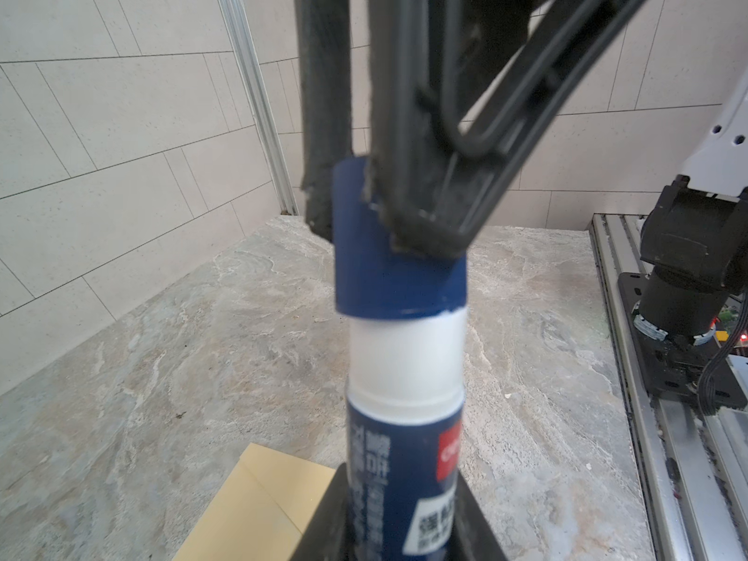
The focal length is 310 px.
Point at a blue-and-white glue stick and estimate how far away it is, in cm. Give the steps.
Position in the image: (399, 293)
Endpoints: (350, 361), (463, 356)
Size in pixels = √((463 - 350)² + (361 - 356)²) = 113 px
Physical size ≈ 2.0 cm
Depth = focal length · physical size / size in pixels = 310 · 2.0 / 113 = 5.5 cm
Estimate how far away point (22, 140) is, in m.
0.423
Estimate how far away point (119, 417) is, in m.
0.356
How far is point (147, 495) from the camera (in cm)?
28.2
